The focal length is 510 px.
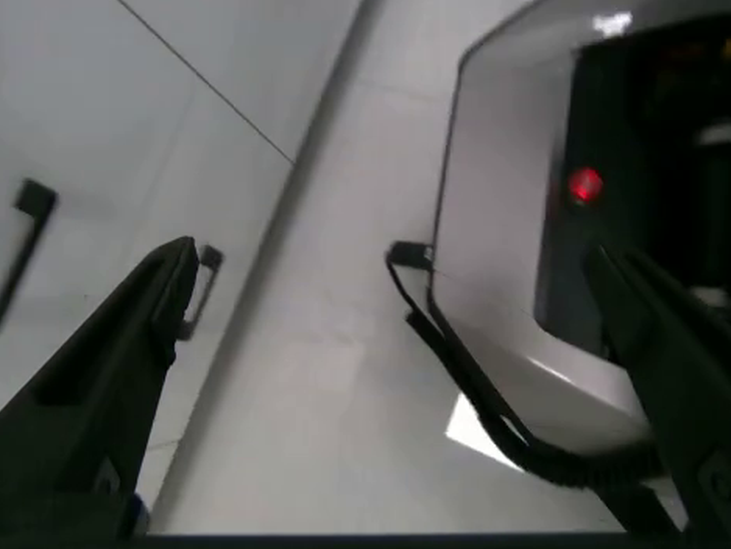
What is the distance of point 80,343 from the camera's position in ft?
0.284

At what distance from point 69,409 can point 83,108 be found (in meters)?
0.333

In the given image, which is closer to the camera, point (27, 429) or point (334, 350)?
point (27, 429)

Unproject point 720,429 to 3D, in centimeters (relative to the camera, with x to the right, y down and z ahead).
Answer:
(5.6, 2.4, 8.1)

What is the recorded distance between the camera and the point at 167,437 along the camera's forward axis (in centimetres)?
57.2

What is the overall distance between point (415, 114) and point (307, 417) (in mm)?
449

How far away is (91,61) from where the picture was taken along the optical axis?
0.338 meters

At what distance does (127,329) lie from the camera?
0.090m

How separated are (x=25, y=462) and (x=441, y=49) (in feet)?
2.556

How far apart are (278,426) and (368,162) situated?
392 mm

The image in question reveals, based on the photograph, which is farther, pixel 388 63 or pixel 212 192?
pixel 388 63

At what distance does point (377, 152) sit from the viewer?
2.433 feet

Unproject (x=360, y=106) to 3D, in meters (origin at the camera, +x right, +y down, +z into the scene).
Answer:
(-0.007, -0.247, 0.763)

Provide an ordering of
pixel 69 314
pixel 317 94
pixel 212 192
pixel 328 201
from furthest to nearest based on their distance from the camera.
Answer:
pixel 328 201 > pixel 317 94 > pixel 212 192 > pixel 69 314

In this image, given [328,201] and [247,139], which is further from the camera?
[328,201]

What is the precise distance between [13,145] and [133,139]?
0.090 metres

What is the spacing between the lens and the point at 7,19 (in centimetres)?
28.7

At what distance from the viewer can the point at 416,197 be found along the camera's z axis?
28.11 inches

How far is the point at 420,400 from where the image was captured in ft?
2.173

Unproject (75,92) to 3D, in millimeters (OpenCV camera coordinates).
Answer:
(-190, -119, 335)

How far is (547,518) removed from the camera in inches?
23.73

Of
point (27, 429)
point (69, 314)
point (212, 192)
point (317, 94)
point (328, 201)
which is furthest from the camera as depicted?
point (328, 201)

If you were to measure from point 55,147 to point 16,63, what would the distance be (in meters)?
0.054
